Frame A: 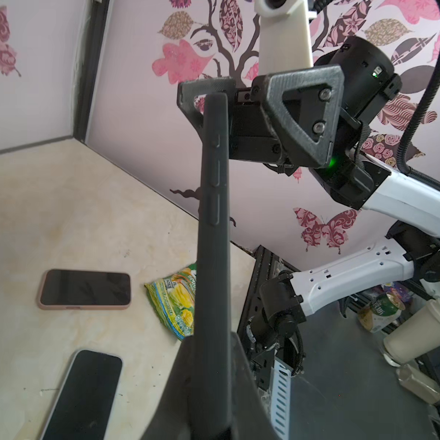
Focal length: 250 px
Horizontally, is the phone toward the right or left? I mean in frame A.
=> left
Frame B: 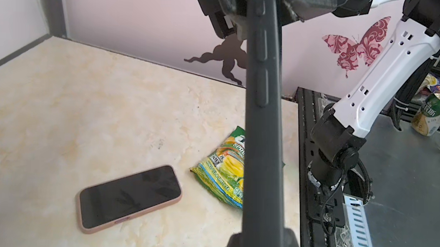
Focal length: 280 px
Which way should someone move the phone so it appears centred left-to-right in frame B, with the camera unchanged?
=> right
